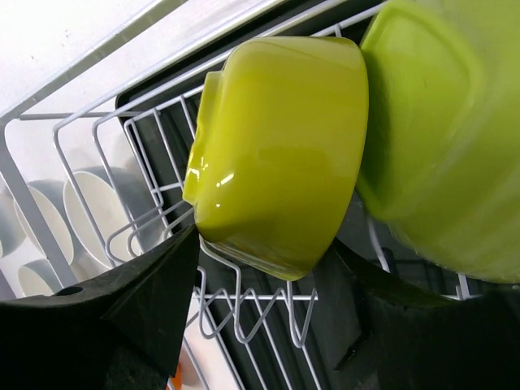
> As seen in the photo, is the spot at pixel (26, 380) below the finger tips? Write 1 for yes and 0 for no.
1
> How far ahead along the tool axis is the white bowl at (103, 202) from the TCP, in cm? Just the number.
14.5
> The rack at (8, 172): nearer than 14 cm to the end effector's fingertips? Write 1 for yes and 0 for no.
0
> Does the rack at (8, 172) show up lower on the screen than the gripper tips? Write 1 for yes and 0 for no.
0
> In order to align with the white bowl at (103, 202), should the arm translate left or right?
left
